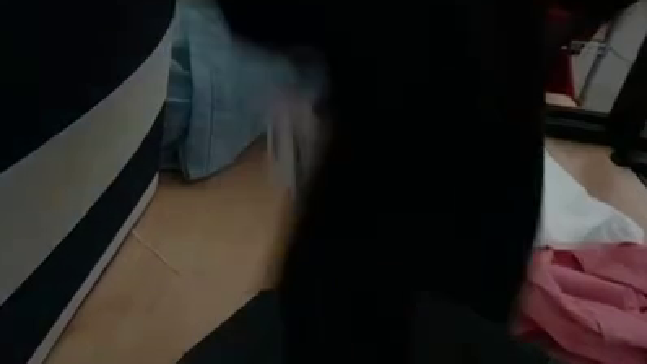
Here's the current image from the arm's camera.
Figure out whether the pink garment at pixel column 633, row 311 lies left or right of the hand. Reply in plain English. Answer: My answer: right.
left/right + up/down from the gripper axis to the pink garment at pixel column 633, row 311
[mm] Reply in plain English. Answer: It's 208 mm to the right and 116 mm down.
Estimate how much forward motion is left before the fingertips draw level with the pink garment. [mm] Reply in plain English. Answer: The pink garment is 210 mm ahead.
